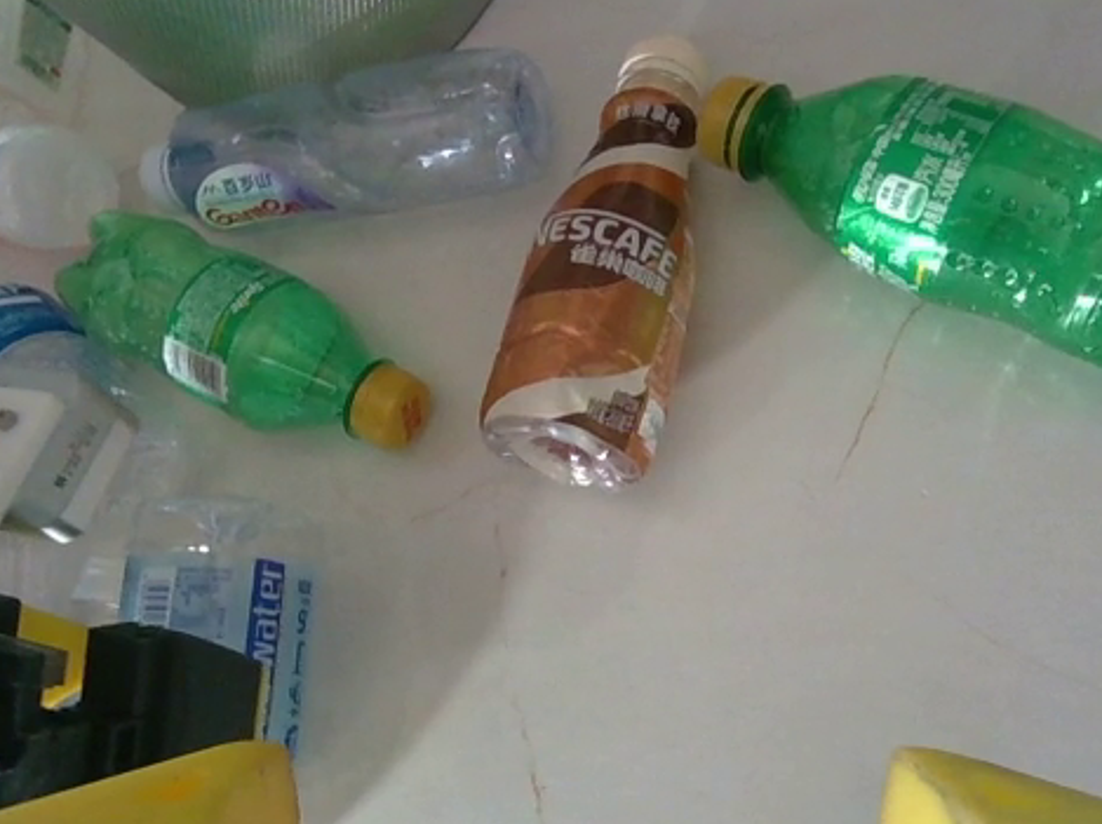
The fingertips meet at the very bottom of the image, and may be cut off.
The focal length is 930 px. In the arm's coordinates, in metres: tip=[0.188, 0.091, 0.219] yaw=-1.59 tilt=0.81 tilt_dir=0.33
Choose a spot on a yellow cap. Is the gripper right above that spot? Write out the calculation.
Yellow cap: at (386, 407)
Spot straight below the gripper: (814, 749)
Error right in the image ≈ -0.140 m
Error up in the image ≈ 0.116 m
Image right, in the arm's axes = (cos(yaw), sin(yaw)) = (cos(-1.59), sin(-1.59)) = (-0.019, -1.000)
Image up, in the arm's axes = (-sin(yaw), cos(yaw)) = (1.000, -0.019)
Move = error right × image right + error up × image up = -0.140 × (-0.019, -1.000) + 0.116 × (1.000, -0.019) = (0.119, 0.138) m
Goal = tip + move = (0.188, 0.091) + (0.119, 0.138) = (0.307, 0.229) m
Length of the move = √(0.119² + 0.138²) = 0.182 m
Lined up (within 0.02 m)? 0.182 ≥ 0.02, so no
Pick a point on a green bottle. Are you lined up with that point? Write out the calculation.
Green bottle: at (1004, 193)
Spot straight below the gripper: (814, 749)
Error right in the image ≈ 0.065 m
Error up in the image ≈ 0.144 m
Image right, in the arm's axes = (cos(yaw), sin(yaw)) = (cos(-1.59), sin(-1.59)) = (-0.019, -1.000)
Image up, in the arm's axes = (-sin(yaw), cos(yaw)) = (1.000, -0.019)
Move = error right × image right + error up × image up = 0.065 × (-0.019, -1.000) + 0.144 × (1.000, -0.019) = (0.143, -0.068) m
Goal = tip + move = (0.188, 0.091) + (0.143, -0.068) = (0.331, 0.023) m
Length of the move = √(0.143² + (-0.068)²) = 0.158 m
Lined up (within 0.02 m)? 0.158 ≥ 0.02, so no
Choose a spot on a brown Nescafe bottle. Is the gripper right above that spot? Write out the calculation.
Brown Nescafe bottle: at (600, 299)
Spot straight below the gripper: (814, 749)
Error right in the image ≈ -0.050 m
Error up in the image ≈ 0.132 m
Image right, in the arm's axes = (cos(yaw), sin(yaw)) = (cos(-1.59), sin(-1.59)) = (-0.019, -1.000)
Image up, in the arm's axes = (-sin(yaw), cos(yaw)) = (1.000, -0.019)
Move = error right × image right + error up × image up = -0.050 × (-0.019, -1.000) + 0.132 × (1.000, -0.019) = (0.133, 0.047) m
Goal = tip + move = (0.188, 0.091) + (0.133, 0.047) = (0.321, 0.138) m
Length of the move = √(0.133² + 0.047²) = 0.141 m
Lined up (within 0.02 m)? 0.141 ≥ 0.02, so no
